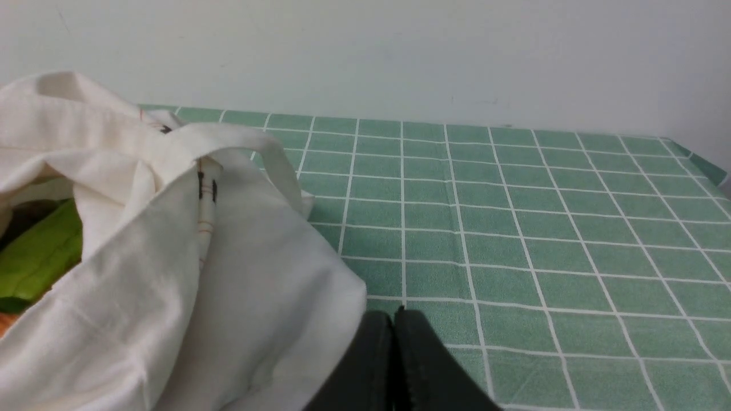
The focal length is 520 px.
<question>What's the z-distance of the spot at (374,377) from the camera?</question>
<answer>Somewhere near 0.085 m.</answer>
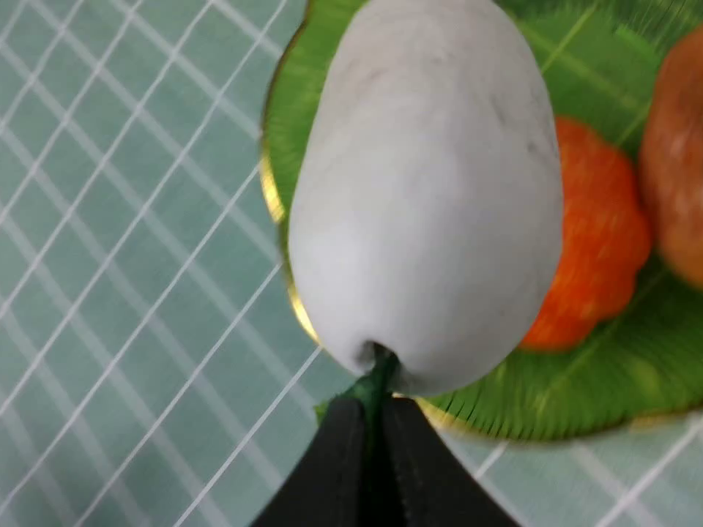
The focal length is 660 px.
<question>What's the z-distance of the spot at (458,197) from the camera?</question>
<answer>Somewhere near 0.105 m.</answer>
